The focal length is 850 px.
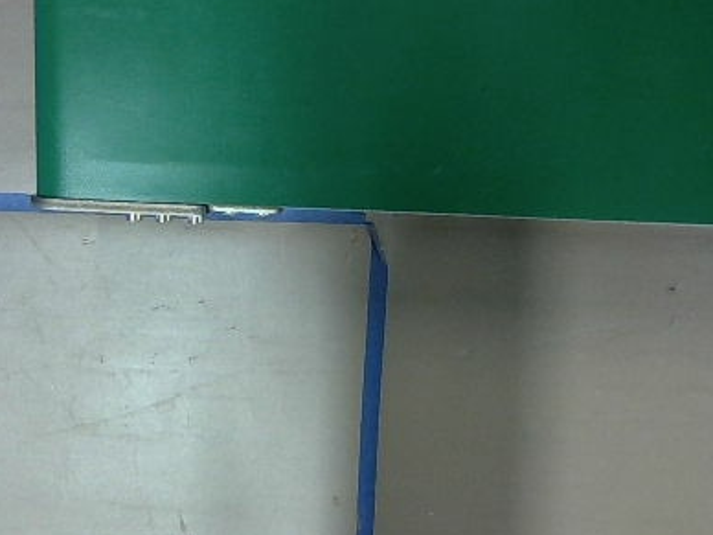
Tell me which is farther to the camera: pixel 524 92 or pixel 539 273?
pixel 539 273

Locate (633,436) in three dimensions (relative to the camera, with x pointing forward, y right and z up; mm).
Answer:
(487, 156, -95)

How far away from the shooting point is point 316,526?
48.8 cm

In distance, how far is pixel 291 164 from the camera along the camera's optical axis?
386 mm

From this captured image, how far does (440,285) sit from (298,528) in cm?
16.2

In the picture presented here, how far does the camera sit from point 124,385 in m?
0.47

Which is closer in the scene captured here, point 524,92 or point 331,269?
point 524,92

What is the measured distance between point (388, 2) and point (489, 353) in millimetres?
201

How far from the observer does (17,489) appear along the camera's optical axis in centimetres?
47.7

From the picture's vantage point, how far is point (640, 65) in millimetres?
388

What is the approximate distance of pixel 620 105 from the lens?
15.34 inches

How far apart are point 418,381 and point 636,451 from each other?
13.1 cm

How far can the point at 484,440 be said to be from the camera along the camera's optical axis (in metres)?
0.48

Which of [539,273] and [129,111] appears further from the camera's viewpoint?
[539,273]

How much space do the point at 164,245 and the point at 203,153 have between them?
0.298 ft

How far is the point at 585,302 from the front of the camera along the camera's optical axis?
1.552ft

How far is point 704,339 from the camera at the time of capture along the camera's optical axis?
48.0cm

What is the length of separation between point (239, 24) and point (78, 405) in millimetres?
232

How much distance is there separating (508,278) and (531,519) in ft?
0.46

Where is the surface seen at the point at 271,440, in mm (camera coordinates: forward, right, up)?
(478, -48, -97)

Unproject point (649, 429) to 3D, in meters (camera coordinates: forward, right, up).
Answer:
(0.487, 0.165, -0.091)
